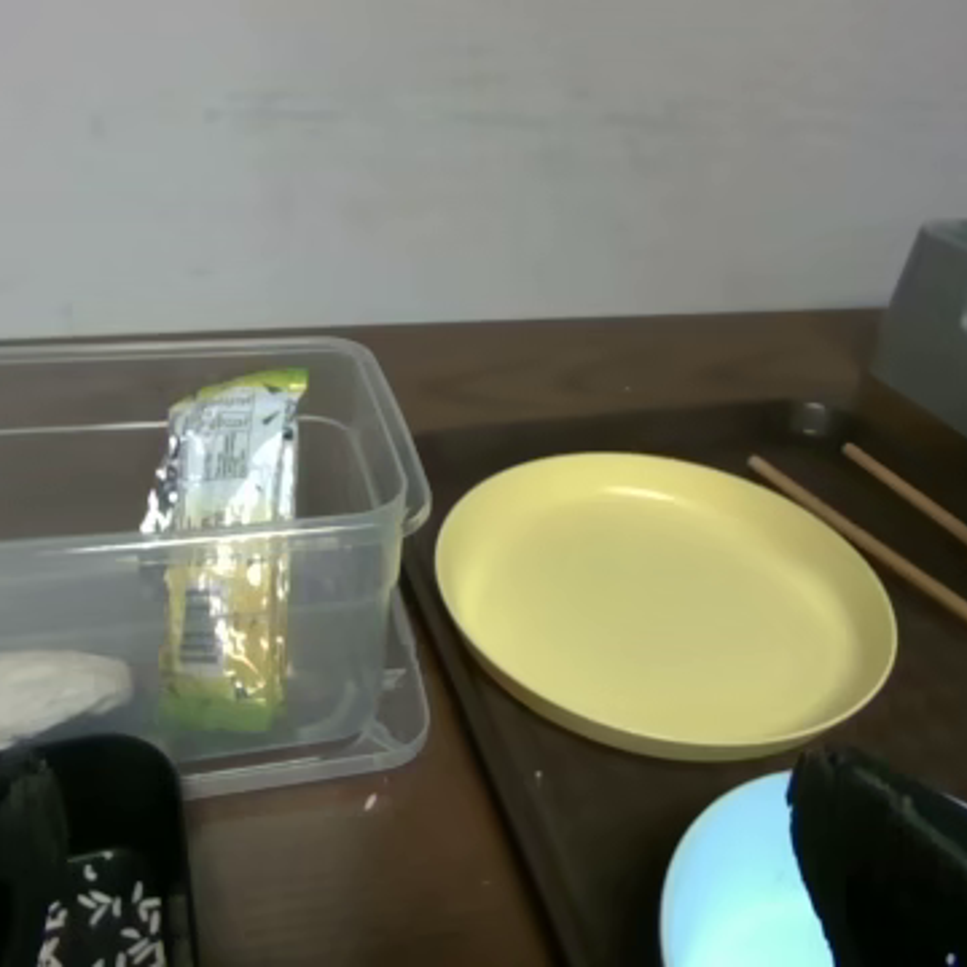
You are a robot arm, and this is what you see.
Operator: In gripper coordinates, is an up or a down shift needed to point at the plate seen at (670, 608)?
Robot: down
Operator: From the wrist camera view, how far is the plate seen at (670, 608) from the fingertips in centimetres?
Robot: approx. 29.2 cm
